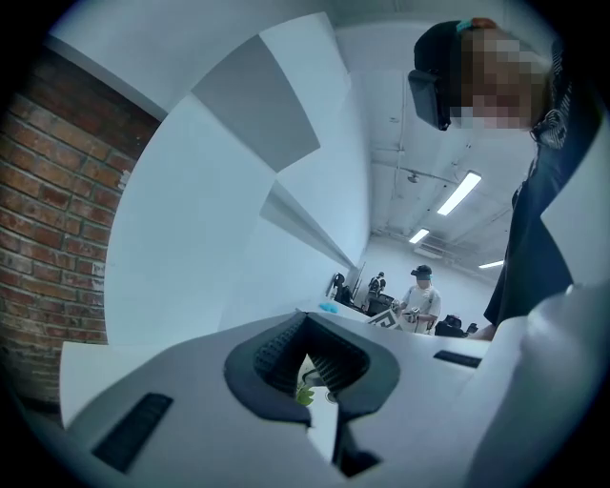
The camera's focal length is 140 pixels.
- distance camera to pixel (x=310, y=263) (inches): 64.8
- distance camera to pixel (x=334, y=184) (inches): 45.7
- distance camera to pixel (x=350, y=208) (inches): 70.5
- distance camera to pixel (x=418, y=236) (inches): 141.5
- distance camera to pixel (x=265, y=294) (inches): 42.4
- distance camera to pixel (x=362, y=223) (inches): 116.6
